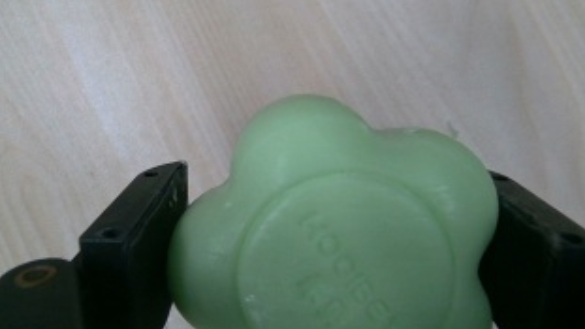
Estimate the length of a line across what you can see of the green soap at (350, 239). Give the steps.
True size ≈ 5.8 cm
Opposite edges: (173, 239), (488, 239)
Size in the image = 488 - 173 = 315 px
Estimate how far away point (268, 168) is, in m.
0.069
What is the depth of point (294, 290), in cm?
6.8
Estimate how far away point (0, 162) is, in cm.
15.2
